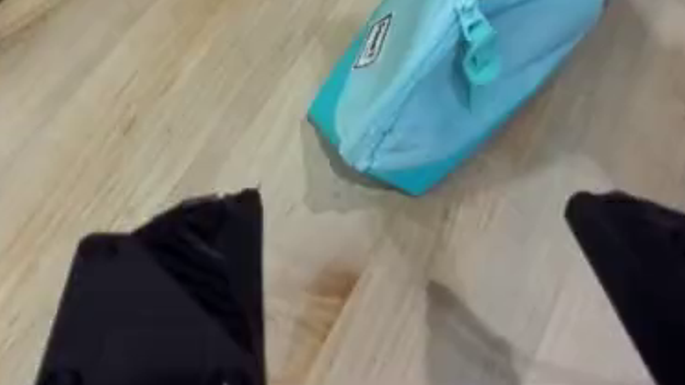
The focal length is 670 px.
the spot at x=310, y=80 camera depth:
38.1 cm
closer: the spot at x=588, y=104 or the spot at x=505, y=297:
the spot at x=505, y=297
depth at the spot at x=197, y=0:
38.9 cm
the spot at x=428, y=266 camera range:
35.1 cm
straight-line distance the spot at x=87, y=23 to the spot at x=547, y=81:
27.2 cm
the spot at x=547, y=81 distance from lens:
40.8 cm
